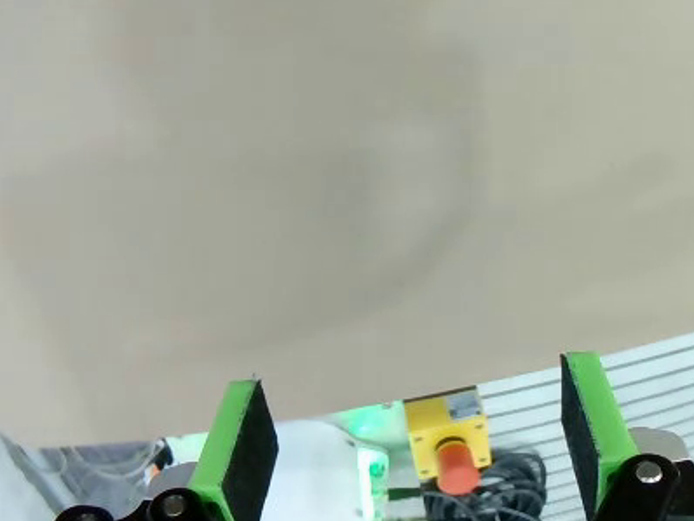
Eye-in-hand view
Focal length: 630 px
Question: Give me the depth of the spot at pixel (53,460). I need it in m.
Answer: 1.715 m.

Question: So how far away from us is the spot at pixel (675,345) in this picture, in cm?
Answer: 60.0 cm.

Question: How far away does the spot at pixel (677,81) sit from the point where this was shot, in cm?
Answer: 31.9 cm.

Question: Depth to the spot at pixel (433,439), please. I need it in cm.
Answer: 57.2 cm.

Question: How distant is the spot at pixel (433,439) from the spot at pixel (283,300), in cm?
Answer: 26.6 cm.

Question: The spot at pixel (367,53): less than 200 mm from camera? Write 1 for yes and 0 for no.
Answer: 0

